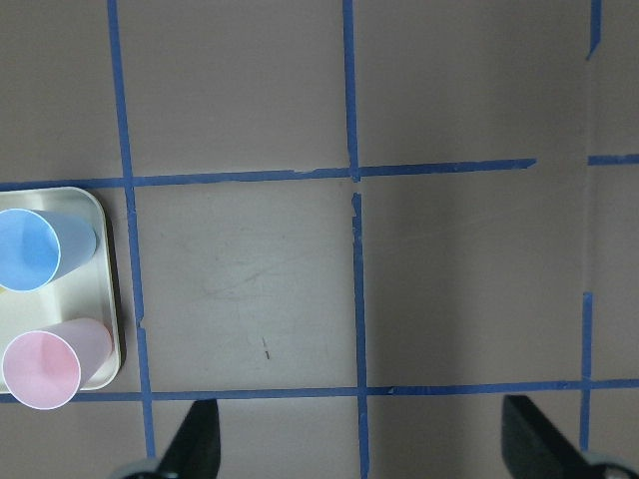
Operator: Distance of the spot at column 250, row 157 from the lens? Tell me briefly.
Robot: Looking through the camera, the spot at column 250, row 157 is about 48.1 centimeters away.
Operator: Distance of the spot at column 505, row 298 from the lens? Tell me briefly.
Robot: Looking through the camera, the spot at column 505, row 298 is about 49.0 centimeters away.
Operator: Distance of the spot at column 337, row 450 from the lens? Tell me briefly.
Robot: Looking through the camera, the spot at column 337, row 450 is about 51.7 centimeters away.
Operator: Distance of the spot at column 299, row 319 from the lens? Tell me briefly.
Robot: Looking through the camera, the spot at column 299, row 319 is about 50.0 centimeters away.
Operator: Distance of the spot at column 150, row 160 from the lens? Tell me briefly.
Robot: Looking through the camera, the spot at column 150, row 160 is about 48.5 centimeters away.
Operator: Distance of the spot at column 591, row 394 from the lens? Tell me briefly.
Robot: Looking through the camera, the spot at column 591, row 394 is about 50.0 centimeters away.
